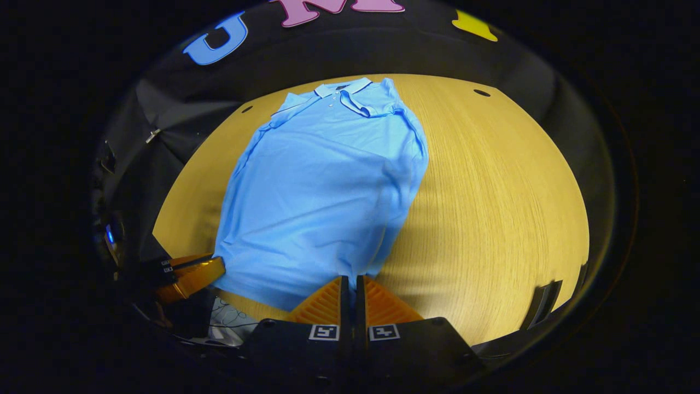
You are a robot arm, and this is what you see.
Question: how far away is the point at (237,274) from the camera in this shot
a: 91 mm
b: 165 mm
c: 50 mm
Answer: b: 165 mm

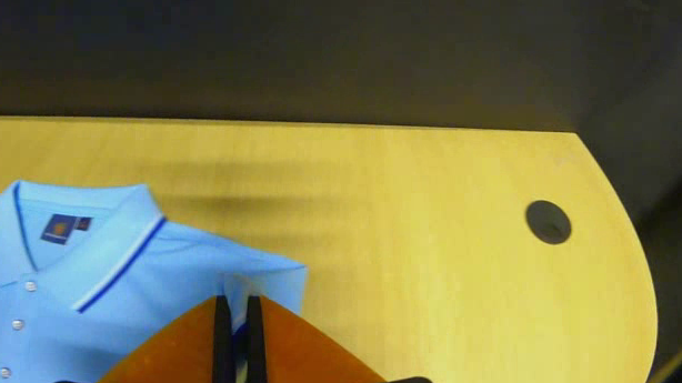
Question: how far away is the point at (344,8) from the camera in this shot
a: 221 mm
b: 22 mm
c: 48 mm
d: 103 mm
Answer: a: 221 mm

